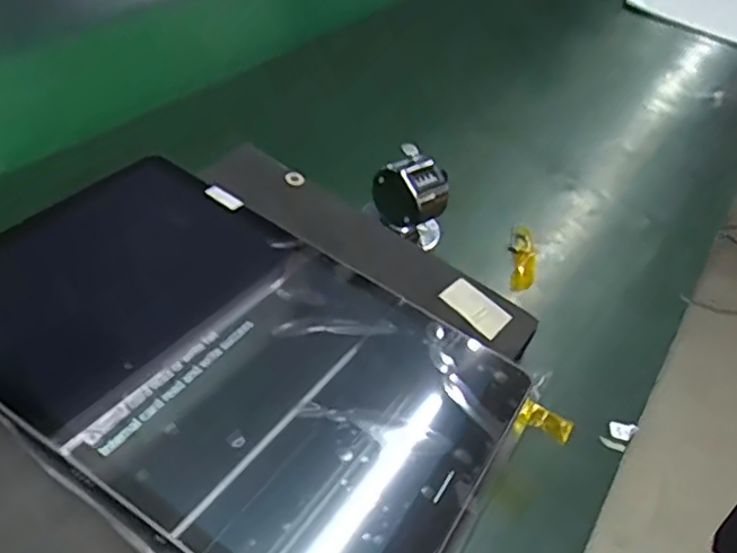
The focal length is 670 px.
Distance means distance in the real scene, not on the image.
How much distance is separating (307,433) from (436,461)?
2.19 inches

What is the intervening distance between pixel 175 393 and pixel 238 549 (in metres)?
0.073

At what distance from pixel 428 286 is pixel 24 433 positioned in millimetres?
210

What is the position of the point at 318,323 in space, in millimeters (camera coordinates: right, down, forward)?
(-24, 23, 325)

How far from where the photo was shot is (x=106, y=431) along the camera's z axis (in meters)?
0.264

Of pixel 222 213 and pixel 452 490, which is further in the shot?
pixel 222 213

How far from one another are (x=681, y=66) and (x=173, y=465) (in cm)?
77.2

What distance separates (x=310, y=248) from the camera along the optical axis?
14.11 inches

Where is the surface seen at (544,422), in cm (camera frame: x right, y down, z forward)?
(8.3, 6.9, 31.5)

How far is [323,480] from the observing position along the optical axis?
26.7 centimetres

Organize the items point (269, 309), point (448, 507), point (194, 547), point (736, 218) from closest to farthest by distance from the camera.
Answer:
point (194, 547) → point (448, 507) → point (269, 309) → point (736, 218)

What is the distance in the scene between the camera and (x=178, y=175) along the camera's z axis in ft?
1.243

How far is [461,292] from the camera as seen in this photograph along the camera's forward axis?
37.5 cm

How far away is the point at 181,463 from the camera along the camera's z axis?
0.262 metres

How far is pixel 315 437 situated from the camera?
279 mm

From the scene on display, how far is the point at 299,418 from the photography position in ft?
0.928

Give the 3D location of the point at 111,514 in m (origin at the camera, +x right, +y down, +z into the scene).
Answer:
(-0.094, 0.087, 0.242)

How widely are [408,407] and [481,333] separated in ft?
0.247

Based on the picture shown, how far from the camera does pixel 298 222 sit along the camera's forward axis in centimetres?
39.4

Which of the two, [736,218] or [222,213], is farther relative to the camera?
[736,218]

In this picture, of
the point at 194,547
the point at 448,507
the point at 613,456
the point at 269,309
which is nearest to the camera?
the point at 194,547

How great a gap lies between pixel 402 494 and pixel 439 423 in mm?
40

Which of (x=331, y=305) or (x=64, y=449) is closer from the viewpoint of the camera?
(x=64, y=449)
